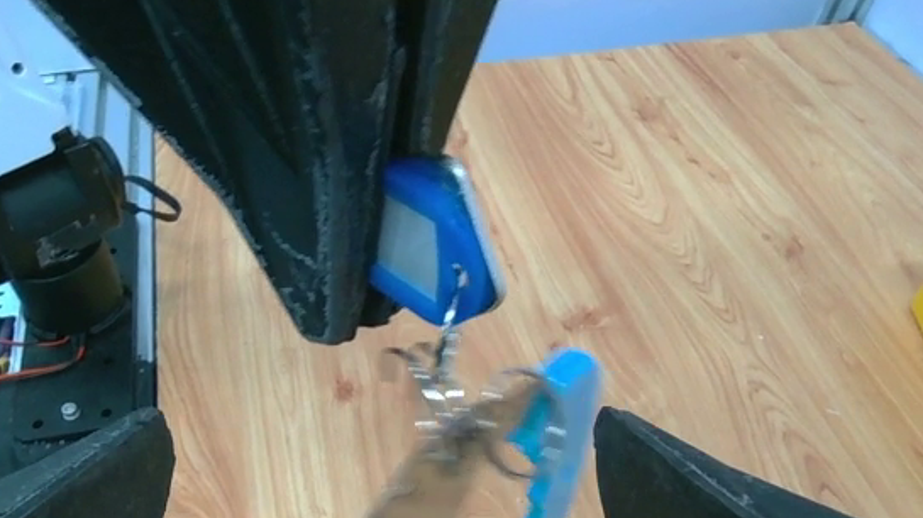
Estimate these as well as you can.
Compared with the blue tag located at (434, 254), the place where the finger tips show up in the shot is lower.
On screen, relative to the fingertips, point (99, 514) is lower.
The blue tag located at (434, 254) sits 6.1 cm from the gripper's fingertips.
